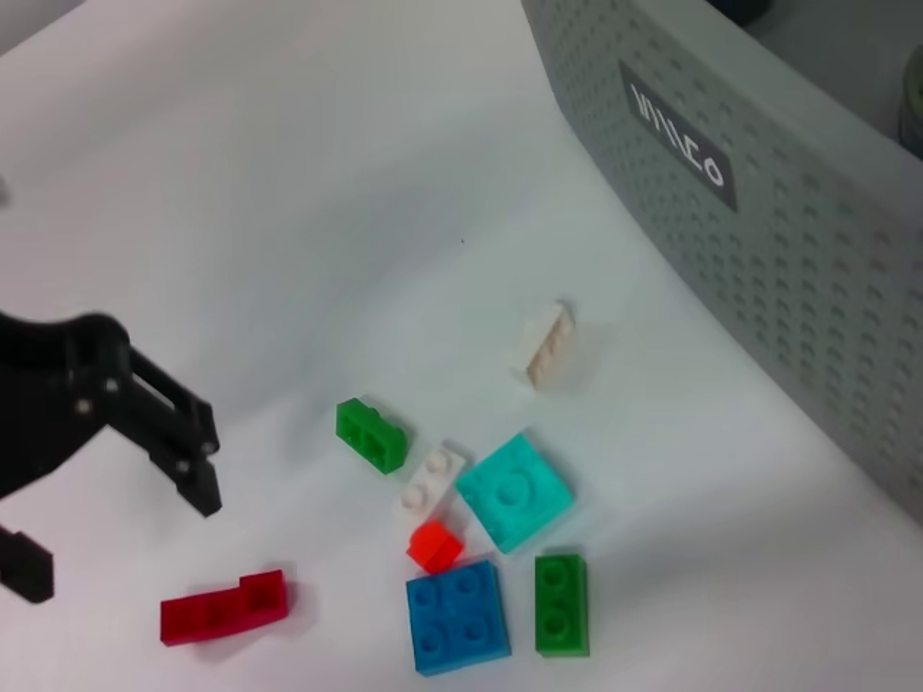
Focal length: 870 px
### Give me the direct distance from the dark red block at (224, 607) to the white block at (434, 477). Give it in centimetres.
9.1

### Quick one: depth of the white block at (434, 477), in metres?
0.325

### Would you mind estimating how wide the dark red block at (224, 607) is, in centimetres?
1.7

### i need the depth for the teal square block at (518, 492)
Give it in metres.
0.312

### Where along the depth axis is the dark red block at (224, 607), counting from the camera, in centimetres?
32.6

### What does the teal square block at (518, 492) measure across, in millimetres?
33

